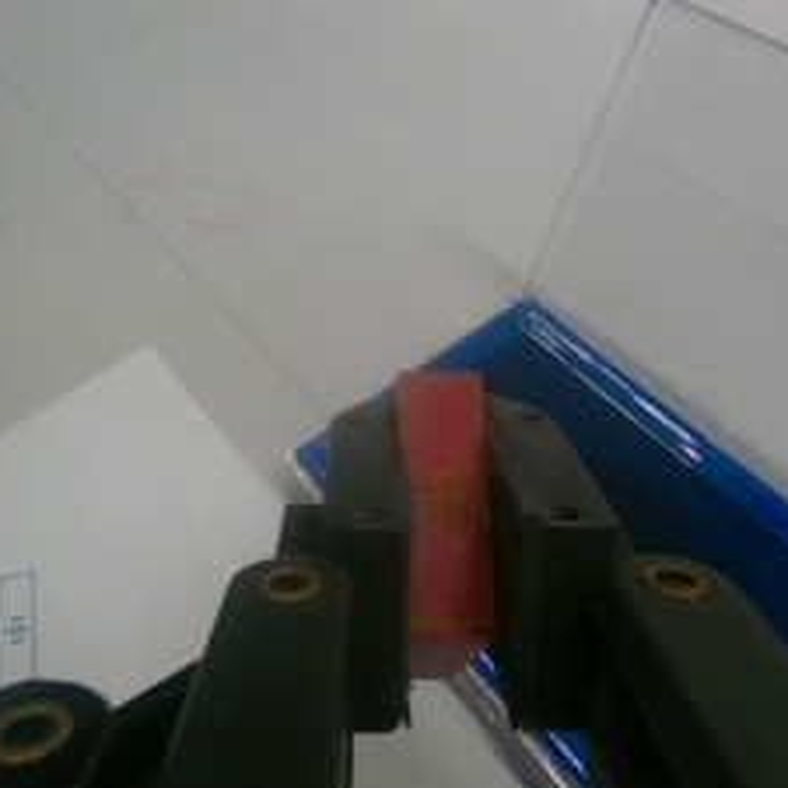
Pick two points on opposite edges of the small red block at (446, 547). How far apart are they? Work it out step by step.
Actual size ≈ 4.0 cm
Endpoints: (439, 371), (452, 669)
Size in the image = √((452 − 439)² + (669 − 371)²) = 298 px
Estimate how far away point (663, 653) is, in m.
0.061
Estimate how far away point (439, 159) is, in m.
0.285
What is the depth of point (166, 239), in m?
0.272
